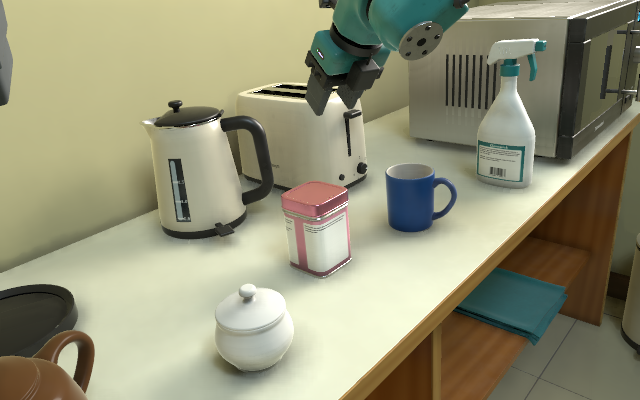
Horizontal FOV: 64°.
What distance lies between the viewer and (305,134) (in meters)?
0.946

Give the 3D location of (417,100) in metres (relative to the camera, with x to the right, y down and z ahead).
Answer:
(0.236, -0.240, 1.228)

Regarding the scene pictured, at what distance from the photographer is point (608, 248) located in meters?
1.664

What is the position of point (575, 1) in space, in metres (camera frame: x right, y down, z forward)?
(0.641, -0.498, 1.276)

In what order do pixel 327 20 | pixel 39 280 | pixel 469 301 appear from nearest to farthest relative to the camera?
pixel 39 280, pixel 327 20, pixel 469 301

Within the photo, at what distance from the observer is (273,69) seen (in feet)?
3.952

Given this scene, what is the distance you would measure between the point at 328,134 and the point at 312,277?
315 mm

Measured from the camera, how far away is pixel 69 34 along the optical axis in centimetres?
85.2

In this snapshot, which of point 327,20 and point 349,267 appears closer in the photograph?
point 349,267

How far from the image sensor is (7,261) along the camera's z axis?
852 millimetres

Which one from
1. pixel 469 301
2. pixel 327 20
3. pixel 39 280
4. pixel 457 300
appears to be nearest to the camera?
pixel 457 300

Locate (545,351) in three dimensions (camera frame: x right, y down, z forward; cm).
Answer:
(75.0, 50.4, 169.2)

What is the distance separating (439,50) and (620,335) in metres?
1.246

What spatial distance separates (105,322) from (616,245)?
1.816 metres

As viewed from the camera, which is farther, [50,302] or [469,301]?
[469,301]

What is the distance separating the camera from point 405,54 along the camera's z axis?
54.3 centimetres

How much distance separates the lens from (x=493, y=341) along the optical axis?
1342 mm

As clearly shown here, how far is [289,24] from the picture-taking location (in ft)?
3.980

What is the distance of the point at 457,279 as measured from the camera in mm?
699

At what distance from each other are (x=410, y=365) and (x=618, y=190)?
1.142m

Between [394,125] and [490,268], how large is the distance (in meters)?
0.751

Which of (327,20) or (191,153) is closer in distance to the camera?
(191,153)

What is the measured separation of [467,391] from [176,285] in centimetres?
78.2
